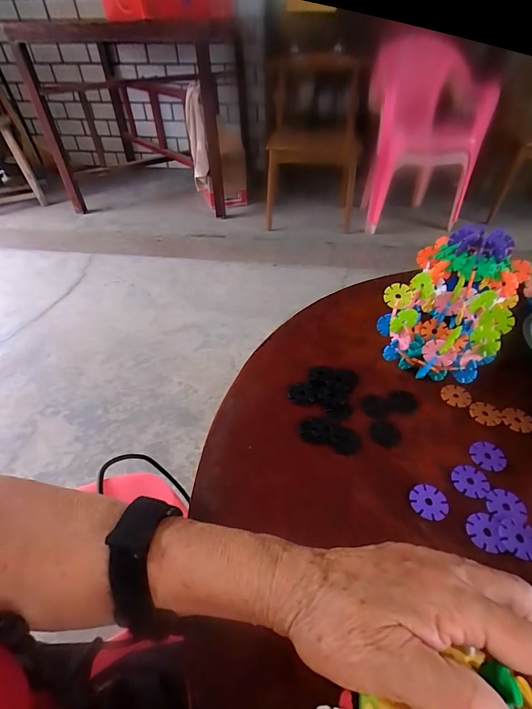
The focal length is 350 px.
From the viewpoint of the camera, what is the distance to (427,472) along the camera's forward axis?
1.091 feet

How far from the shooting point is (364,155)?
1765mm

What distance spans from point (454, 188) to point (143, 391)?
5.317 feet

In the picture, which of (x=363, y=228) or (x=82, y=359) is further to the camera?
(x=363, y=228)

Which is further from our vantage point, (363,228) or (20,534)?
(363,228)

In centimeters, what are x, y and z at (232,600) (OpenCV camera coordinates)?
(-1.7, 12.2, 17.2)

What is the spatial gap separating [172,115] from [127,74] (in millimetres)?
331

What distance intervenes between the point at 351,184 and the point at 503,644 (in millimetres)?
1954

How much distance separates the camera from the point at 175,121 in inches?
91.00

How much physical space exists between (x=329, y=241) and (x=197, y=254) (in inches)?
26.13

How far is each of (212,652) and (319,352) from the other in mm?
318

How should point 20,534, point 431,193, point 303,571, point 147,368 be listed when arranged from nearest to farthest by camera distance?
point 303,571, point 20,534, point 147,368, point 431,193

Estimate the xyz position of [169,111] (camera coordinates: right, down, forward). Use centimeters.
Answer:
(-60.3, -152.6, 217.3)

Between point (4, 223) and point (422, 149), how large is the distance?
84.02 inches

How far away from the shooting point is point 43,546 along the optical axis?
0.191 metres

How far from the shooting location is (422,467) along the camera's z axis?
337mm

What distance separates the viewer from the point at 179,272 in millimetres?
1553

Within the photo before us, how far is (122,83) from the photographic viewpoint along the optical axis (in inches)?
73.04

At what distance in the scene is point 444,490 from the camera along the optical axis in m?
0.321

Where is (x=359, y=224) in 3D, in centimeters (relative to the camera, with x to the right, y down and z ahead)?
(46.7, -64.8, 173.2)

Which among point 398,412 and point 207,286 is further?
point 207,286

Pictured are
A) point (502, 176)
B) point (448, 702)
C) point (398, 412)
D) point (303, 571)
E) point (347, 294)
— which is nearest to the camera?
point (448, 702)

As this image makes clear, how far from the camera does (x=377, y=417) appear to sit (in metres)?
0.382
